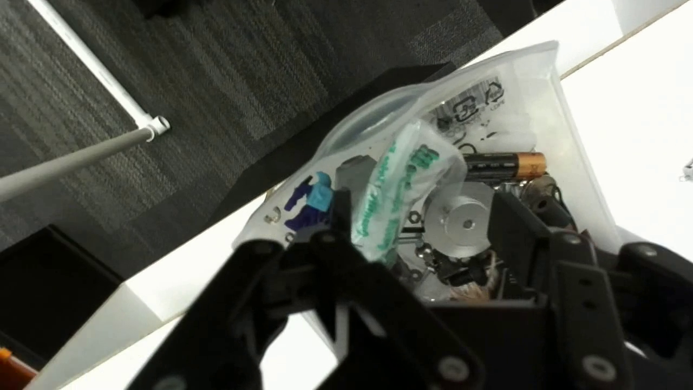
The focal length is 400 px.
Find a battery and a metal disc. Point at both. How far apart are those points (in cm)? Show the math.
Battery: pixel (496, 167), depth ≈ 20.2 cm
Metal disc: pixel (456, 209), depth ≈ 20.6 cm
Difference across the image ≈ 2.9 cm
Depth difference = 20.6 - 20.2 = 0.4 cm
Total distance = √(difference across the image² + depth difference²) = √(2.9² + 0.4²) = 2.9 cm
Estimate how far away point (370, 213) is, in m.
0.176
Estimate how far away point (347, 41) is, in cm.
111.3
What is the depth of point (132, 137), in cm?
99.8
